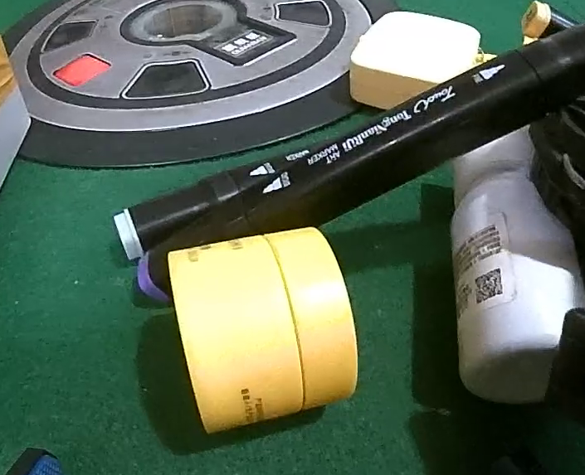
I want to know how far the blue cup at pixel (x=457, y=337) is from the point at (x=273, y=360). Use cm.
I don't see the blue cup anywhere in the frame.
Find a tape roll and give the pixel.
(x=264, y=337)
